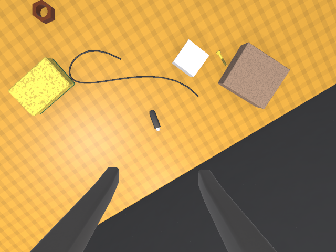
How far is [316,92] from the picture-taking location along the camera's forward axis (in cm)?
46.6

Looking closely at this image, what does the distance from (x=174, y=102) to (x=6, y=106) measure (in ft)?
1.111

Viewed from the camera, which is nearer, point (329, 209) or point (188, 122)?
point (188, 122)

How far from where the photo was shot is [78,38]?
1.395 feet

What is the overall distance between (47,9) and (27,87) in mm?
150

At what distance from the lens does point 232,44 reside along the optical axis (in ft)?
1.441

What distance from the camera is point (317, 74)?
459 mm

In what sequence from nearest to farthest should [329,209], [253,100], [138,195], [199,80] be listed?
[253,100], [199,80], [138,195], [329,209]

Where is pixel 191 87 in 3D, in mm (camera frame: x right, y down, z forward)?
(49, -78, 454)

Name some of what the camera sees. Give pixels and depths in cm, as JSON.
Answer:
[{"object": "box", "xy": [253, 75], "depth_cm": 41.3}, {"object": "cube", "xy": [190, 59], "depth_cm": 39.7}, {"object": "nut", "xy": [38, 10], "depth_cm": 40.5}, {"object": "plug", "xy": [155, 119], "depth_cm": 45.6}, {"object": "sponge", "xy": [41, 86], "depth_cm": 41.0}, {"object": "bolt", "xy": [221, 57], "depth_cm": 43.8}]

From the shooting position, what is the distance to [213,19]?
1.405 feet

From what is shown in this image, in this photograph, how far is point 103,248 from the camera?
38.56 inches

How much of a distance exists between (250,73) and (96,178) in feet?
1.254

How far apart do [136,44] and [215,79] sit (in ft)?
0.561

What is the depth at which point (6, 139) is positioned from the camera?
460mm

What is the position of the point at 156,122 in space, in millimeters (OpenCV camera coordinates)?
(-23, -7, 457)

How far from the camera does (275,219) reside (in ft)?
2.000

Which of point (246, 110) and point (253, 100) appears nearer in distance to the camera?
point (253, 100)
